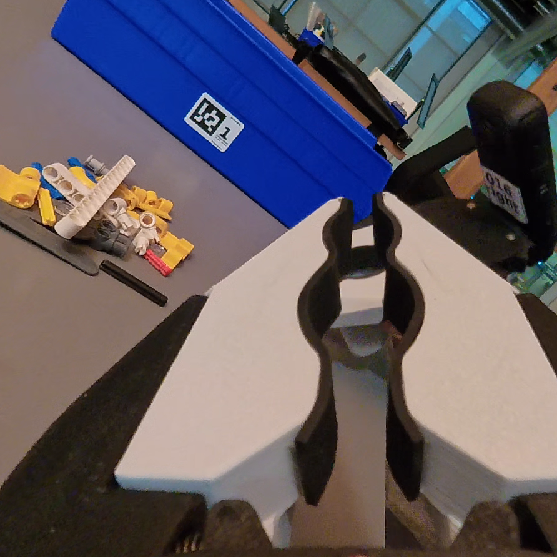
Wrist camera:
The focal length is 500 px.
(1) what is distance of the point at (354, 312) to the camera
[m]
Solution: About 0.255 m.
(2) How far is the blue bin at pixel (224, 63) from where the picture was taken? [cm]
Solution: Around 39.5 cm.
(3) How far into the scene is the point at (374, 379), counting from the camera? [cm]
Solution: The camera is 33.1 cm from the point at (374, 379).
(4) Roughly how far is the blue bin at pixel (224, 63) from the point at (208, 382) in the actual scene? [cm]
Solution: Best guess: 36.5 cm.
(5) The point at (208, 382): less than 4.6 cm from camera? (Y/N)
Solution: N
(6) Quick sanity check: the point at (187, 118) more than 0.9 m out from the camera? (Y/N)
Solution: N
